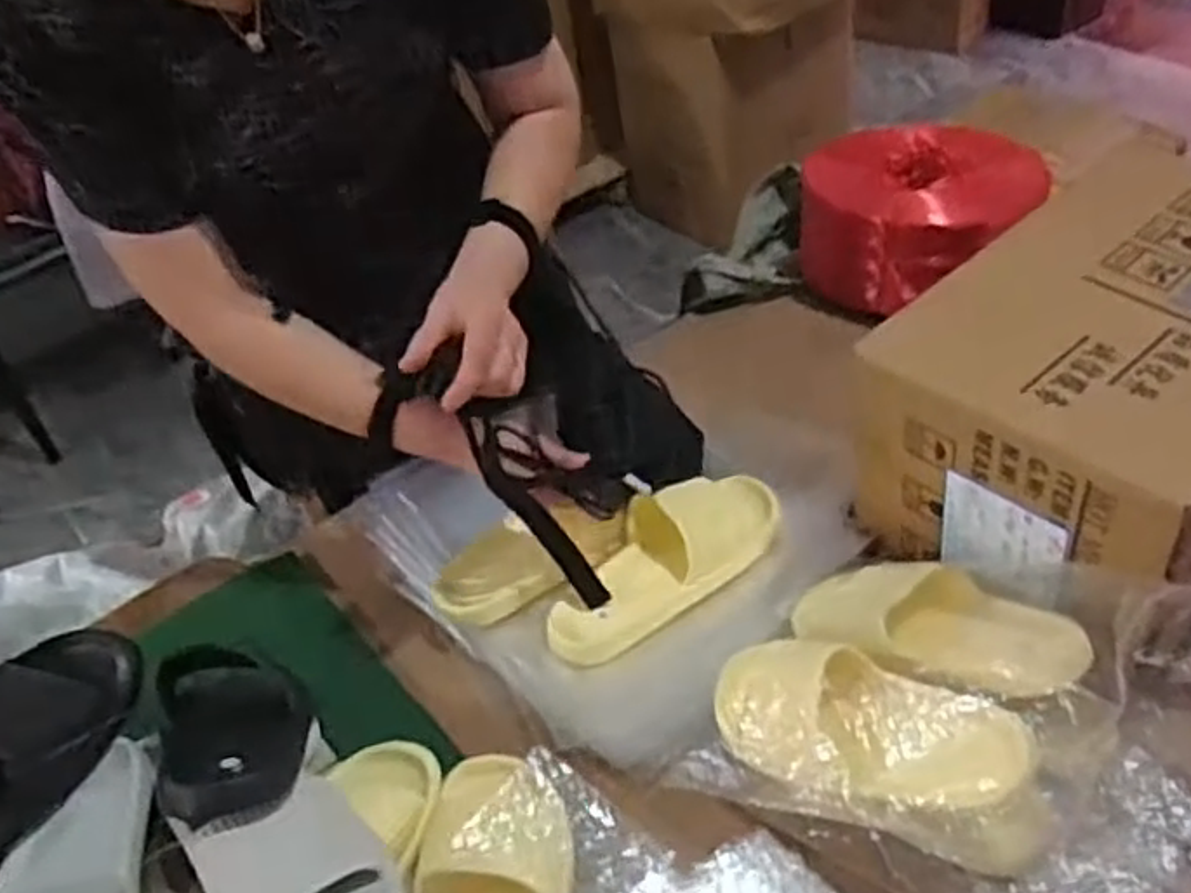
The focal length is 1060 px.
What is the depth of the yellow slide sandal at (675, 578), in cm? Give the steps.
Edge pixels: (546, 637), (770, 487)
True size ≈ 24.0 cm
Size in pixels = sqrt((770 - 546)^2 + (637 - 487)^2) = 270 px
Distance from the camera = focal length * true size / size in pixels = 1060 * 24.0 / 270 = 94.2 cm
